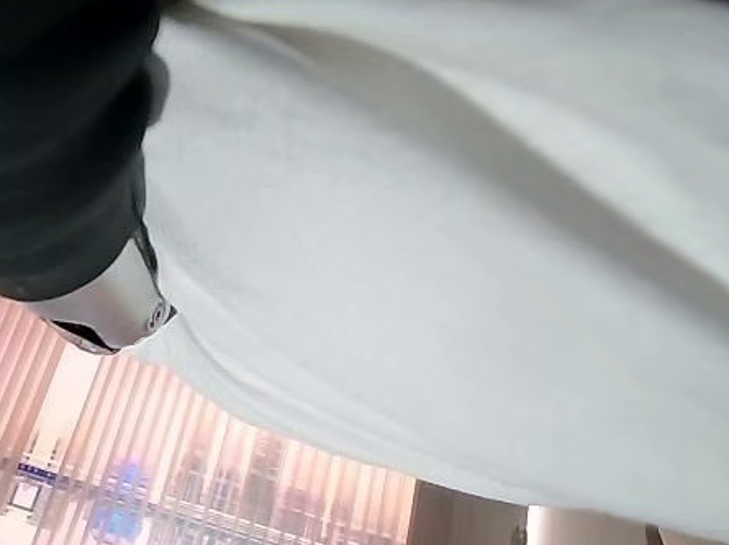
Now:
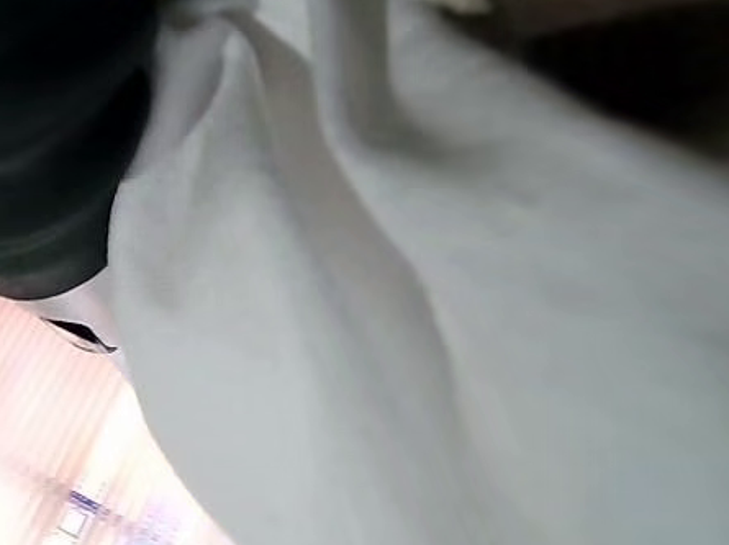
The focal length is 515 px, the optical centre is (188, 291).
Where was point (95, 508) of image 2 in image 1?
[49, 477]
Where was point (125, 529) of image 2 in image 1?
[88, 494]
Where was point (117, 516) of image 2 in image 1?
[76, 482]
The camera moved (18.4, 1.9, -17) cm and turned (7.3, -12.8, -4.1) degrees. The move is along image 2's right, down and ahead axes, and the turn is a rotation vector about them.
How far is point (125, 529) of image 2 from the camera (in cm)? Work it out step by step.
Match in image 1: (88, 494)
Lens distortion: small
Without the rotation = (88, 494) rotated by (-7.3, 12.8, 4.1) degrees = (185, 565)
Parallax in x = 185 − 125 = 60 px
Pixels from centre = 185 − 188 = -3 px
Depth = (focal length × move right − pixels from centre × move ahead) ÷ parallax = (515 × 18.4 − (-3) × (-17)) ÷ 60 = (9476 − 51) ÷ 60 = 9425 ÷ 60 = 157.1 cm
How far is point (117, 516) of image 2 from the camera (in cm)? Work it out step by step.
Match in image 1: (76, 482)
Lens distortion: small
Without the rotation = (76, 482) rotated by (-7.3, 12.8, 4.1) degrees = (174, 550)
Parallax in x = 174 − 117 = 57 px
Pixels from centre = 174 − 188 = -14 px
Depth = (focal length × move right − pixels from centre × move ahead) ÷ parallax = (515 × 18.4 − (-14) × (-17)) ÷ 57 = (9476 − 238) ÷ 57 = 9238 ÷ 57 = 162.1 cm
